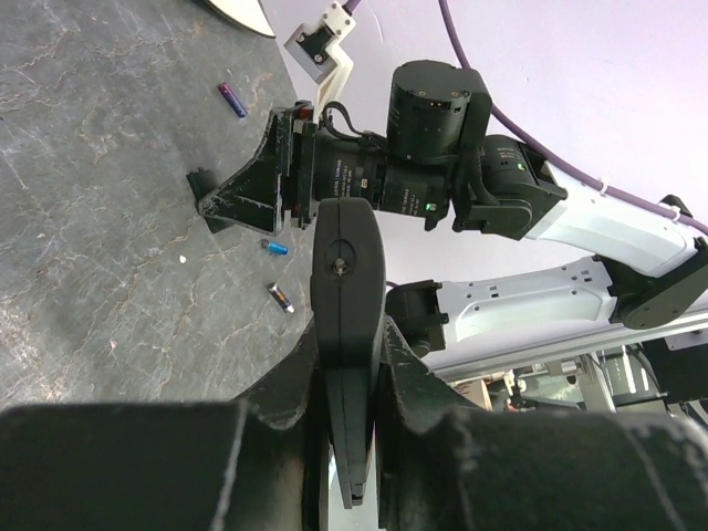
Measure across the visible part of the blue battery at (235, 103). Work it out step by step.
Real size ≈ 4.4 cm
Endpoints: (220, 84), (245, 116)
Apparent size = √((245 - 220)² + (116 - 84)²) = 41 px
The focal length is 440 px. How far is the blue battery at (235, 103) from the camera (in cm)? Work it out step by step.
Depth = focal length × real size / apparent size = 440 × 4.4 / 41 = 47.2 cm
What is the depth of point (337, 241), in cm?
8.2
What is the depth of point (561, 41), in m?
0.686
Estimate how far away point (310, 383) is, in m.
0.088
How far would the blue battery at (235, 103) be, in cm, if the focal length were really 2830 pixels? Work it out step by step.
Depth = focal length × real size / apparent size = 2830 × 4.4 / 41 = 303.7 cm
